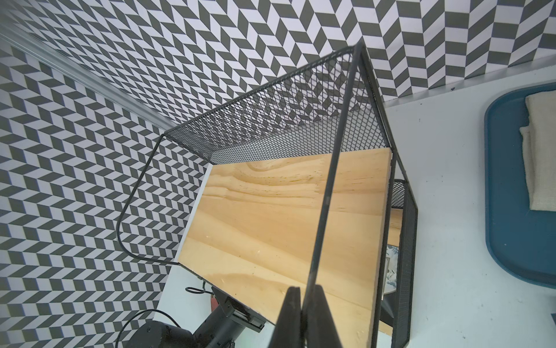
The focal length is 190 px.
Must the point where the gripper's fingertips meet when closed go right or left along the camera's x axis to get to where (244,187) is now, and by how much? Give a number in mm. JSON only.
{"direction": "left", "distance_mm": 58}

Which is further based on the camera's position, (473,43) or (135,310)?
(135,310)

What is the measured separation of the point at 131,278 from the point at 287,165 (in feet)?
2.314

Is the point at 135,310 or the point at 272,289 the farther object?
the point at 135,310

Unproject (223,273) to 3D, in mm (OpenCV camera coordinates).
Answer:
(-69, 95, 213)

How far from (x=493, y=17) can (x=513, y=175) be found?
19.0 cm

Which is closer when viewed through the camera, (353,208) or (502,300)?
(353,208)

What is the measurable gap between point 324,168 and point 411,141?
23.8cm

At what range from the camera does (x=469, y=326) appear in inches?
8.52

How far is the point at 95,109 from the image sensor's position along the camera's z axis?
0.552 meters

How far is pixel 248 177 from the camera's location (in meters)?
0.251

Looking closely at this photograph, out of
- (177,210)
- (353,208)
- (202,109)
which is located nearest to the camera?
(353,208)

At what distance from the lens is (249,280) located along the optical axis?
0.185 m

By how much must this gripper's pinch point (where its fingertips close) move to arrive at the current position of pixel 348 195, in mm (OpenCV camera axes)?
(45, -39, 64)

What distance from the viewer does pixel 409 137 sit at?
0.342 metres

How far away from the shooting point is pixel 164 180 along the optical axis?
27.35 inches

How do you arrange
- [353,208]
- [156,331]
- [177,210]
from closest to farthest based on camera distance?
1. [353,208]
2. [156,331]
3. [177,210]

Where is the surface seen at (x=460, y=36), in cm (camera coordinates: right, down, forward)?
(24.6, -18.9, 27.5)

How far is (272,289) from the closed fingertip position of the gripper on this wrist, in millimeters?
79

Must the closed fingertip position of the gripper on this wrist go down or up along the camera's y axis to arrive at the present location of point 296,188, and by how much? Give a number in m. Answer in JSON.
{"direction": "up", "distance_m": 0.042}

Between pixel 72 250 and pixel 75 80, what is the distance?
422mm

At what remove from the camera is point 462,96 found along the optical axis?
1.042 ft

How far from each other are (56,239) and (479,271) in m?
0.862

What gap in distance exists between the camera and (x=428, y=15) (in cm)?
26.4

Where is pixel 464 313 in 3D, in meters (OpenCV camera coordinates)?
(0.204, 0.144, 0.223)

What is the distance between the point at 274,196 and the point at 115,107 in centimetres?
66.4

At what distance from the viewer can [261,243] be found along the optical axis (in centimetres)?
19.6
